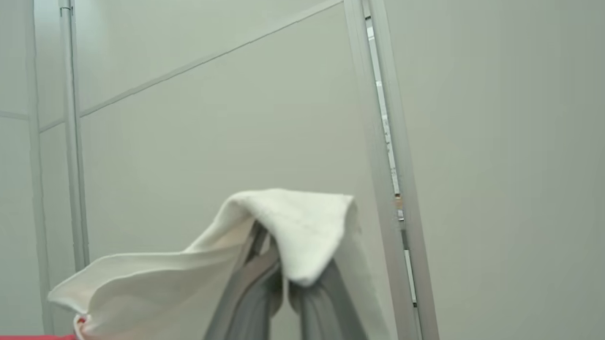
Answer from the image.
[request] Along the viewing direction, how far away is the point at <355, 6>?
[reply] 64.5cm
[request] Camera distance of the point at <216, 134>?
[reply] 78.3cm
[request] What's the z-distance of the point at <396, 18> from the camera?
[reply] 62.1cm
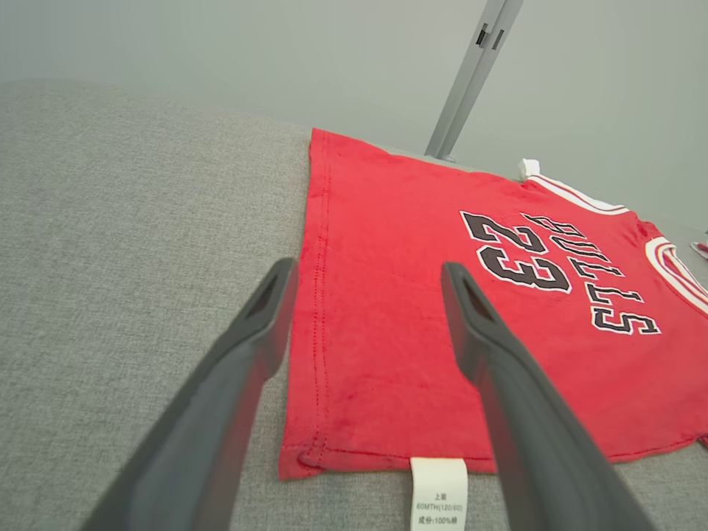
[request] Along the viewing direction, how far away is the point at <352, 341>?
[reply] 19.6cm
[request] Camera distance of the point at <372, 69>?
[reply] 62.9cm
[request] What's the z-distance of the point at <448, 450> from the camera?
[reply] 16.9cm
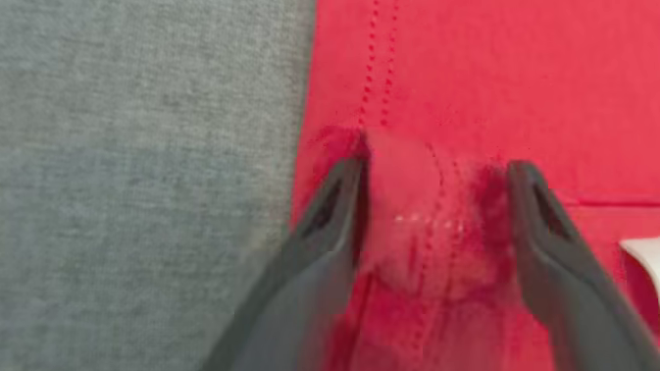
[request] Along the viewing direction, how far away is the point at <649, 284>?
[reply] 9.6cm
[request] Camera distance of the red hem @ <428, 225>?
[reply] 9.0cm
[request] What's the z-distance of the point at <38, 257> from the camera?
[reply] 9.2cm
